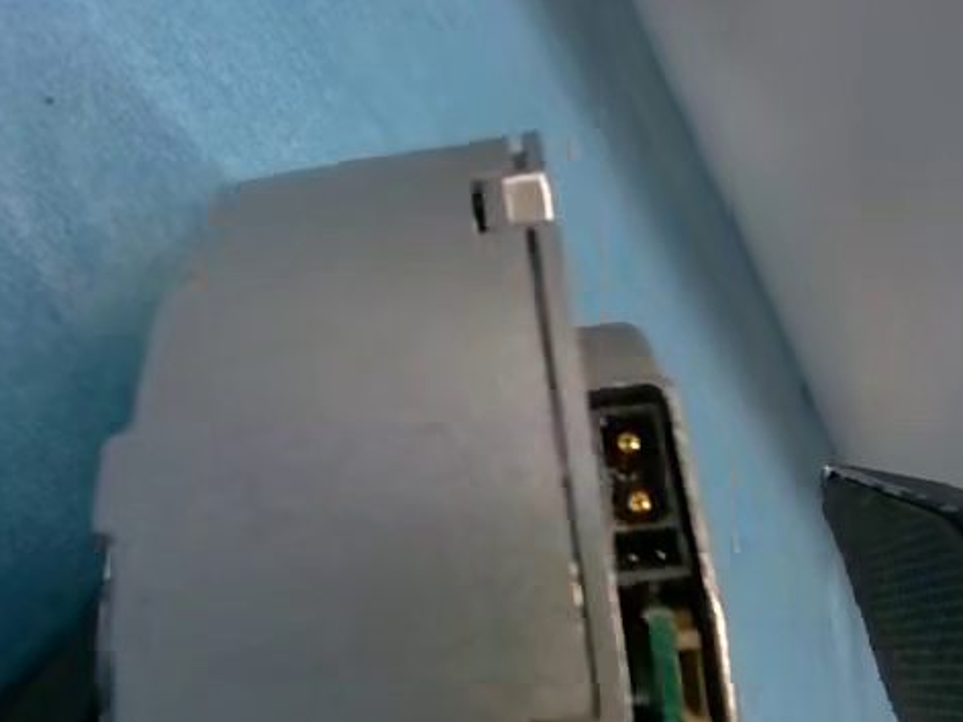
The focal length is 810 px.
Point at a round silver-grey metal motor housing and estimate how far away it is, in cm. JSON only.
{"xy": [370, 553], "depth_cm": 6.0}
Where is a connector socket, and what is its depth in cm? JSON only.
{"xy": [643, 492], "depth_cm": 7.5}
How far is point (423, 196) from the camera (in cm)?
7.6
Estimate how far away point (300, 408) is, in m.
0.063
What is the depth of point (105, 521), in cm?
6.2
